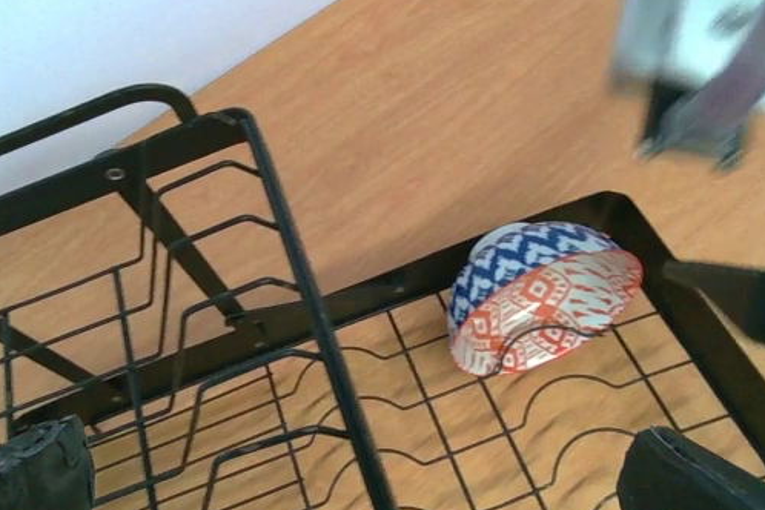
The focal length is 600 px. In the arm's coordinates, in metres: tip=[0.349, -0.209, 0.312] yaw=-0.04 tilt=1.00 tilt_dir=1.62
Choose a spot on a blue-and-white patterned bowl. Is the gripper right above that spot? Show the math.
Blue-and-white patterned bowl: at (513, 249)
Where the gripper would land: (383, 507)
Offset right in the picture ≈ 0.058 m
Offset up in the picture ≈ 0.143 m
Picture right, in the arm's axes = (cos(yaw), sin(yaw)) = (cos(-0.04), sin(-0.04)) = (0.999, -0.040)
Picture up, in the arm's axes = (-sin(yaw), cos(yaw)) = (0.040, 0.999)
Move = offset right × picture right + offset up × picture up = 0.058 × (0.999, -0.040) + 0.143 × (0.040, 0.999) = (0.064, 0.141) m
Target = tip + move = (0.349, -0.209) + (0.064, 0.141) = (0.413, -0.068) m
Length of the move = √(0.064² + 0.141²) = 0.155 m
Lined up (within 0.02 m)? 0.155 ≥ 0.02, so no
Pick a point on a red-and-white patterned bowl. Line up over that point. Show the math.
Red-and-white patterned bowl: at (558, 304)
Where the gripper would land: (383, 507)
Offset right in the picture ≈ 0.096 m
Offset up in the picture ≈ 0.152 m
Picture right, in the arm's axes = (cos(yaw), sin(yaw)) = (cos(-0.04), sin(-0.04)) = (0.999, -0.040)
Picture up, in the arm's axes = (-sin(yaw), cos(yaw)) = (0.040, 0.999)
Move = offset right × picture right + offset up × picture up = 0.096 × (0.999, -0.040) + 0.152 × (0.040, 0.999) = (0.102, 0.148) m
Target = tip + move = (0.349, -0.209) + (0.102, 0.148) = (0.451, -0.061) m
Length of the move = √(0.102² + 0.148²) = 0.180 m
Already lined up (within 0.02 m)? 0.180 ≥ 0.02, so no
